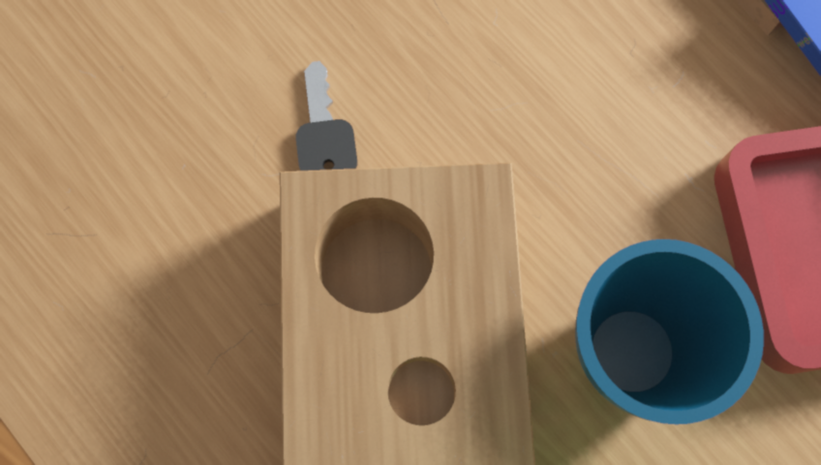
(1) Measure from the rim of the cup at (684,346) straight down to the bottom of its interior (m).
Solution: 0.044 metres.
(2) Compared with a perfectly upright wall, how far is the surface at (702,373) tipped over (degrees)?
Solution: 13 deg.
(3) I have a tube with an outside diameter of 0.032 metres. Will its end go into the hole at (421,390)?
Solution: No.
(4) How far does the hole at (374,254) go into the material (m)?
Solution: 0.024 metres.
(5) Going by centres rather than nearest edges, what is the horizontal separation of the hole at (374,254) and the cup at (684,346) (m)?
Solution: 0.086 metres.
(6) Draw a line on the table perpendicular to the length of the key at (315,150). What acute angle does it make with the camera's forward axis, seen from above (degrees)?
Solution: 82 deg.
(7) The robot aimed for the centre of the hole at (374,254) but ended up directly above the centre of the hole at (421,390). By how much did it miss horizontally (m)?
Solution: 0.043 metres.
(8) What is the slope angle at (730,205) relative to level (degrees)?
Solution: 90 deg.
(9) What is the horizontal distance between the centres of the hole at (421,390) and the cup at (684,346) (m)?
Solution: 0.070 metres.
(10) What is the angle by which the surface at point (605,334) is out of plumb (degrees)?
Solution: 90 deg.
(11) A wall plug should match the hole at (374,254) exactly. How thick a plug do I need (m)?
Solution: 0.036 metres.
